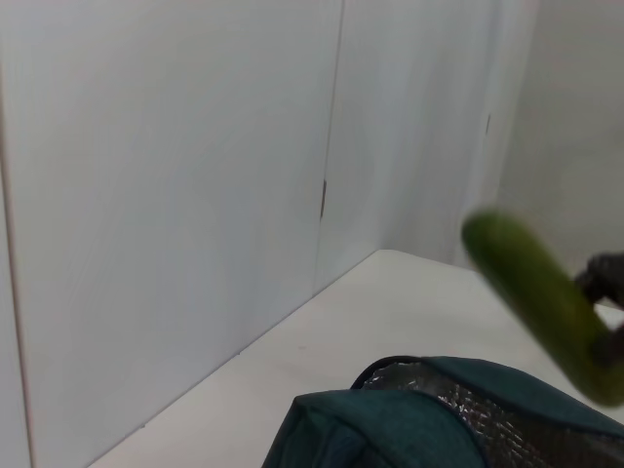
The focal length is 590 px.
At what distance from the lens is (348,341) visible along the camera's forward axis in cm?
63.6

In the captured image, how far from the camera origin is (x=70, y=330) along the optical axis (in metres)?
0.380

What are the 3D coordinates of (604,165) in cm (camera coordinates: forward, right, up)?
(149.9, 74.8, 17.9)

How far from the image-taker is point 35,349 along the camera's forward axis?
0.360m

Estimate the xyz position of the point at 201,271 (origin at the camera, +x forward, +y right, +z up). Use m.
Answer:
(0.489, -0.086, -0.029)

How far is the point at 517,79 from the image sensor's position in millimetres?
1432

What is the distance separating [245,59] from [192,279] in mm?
179

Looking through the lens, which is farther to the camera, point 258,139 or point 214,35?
point 258,139

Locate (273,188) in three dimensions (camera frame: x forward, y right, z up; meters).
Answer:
(0.554, -0.030, 0.045)

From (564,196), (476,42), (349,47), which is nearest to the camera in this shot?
(349,47)

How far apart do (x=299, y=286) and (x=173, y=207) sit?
0.261 meters

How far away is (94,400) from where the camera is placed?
0.418 meters

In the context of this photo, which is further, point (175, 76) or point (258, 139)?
point (258, 139)

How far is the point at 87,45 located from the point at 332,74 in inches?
12.03

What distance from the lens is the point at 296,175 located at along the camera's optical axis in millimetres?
586

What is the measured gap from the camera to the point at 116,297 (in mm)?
409

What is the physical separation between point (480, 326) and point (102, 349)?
45.2 cm

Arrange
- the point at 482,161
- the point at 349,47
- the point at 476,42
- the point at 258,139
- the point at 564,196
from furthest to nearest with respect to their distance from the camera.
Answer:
1. the point at 564,196
2. the point at 482,161
3. the point at 476,42
4. the point at 349,47
5. the point at 258,139

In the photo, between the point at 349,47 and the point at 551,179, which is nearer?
the point at 349,47

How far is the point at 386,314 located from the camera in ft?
2.305

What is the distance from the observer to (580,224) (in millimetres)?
1563

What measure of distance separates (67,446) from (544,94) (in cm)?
144.1

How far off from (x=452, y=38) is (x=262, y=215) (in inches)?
20.54
